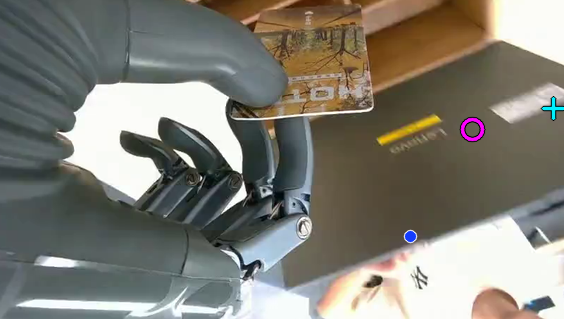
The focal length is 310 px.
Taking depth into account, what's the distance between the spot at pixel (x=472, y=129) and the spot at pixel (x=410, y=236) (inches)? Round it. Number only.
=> 6
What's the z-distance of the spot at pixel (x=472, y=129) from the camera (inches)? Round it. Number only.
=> 13
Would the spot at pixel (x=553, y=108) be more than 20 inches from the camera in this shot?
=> no
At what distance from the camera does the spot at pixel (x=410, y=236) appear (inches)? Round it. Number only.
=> 10
